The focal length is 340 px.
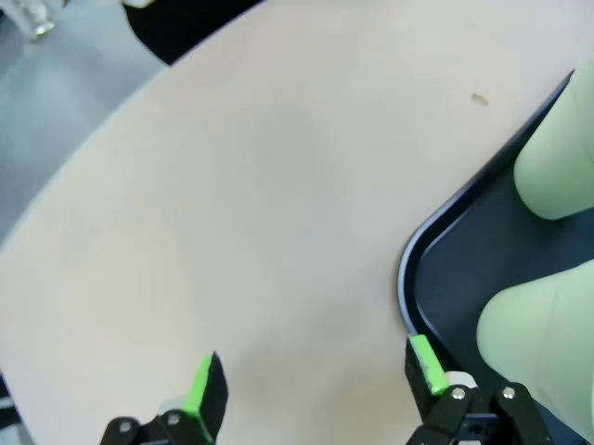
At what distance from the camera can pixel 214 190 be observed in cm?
27.6

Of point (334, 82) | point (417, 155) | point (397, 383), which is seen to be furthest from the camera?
point (334, 82)

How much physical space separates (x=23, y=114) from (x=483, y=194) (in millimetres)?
2461

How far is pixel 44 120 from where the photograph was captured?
1528mm

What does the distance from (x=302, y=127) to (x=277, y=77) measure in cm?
5.9

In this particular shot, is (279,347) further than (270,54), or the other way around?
(270,54)

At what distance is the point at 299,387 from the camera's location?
0.23 metres

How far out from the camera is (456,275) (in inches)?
8.89

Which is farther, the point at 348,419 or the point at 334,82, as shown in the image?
the point at 334,82

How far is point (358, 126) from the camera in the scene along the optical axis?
263 mm

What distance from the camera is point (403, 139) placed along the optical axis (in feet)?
0.83

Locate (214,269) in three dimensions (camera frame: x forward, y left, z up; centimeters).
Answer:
(26.3, 6.4, -3.2)

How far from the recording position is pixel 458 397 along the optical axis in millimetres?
85

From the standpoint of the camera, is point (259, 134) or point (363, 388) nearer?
point (363, 388)

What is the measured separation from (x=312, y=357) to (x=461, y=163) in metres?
0.19

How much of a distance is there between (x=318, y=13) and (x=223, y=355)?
329 millimetres

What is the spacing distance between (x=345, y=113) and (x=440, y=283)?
0.503 feet

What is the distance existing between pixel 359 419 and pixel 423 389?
0.481ft

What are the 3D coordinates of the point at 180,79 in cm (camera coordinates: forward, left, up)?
(30.8, 11.7, 15.2)

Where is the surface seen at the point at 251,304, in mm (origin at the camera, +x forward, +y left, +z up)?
(252, 33, -57)

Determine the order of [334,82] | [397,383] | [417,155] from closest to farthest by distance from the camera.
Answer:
[397,383], [417,155], [334,82]

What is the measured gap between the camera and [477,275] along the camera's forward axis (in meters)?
0.22

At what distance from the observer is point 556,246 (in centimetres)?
21.3
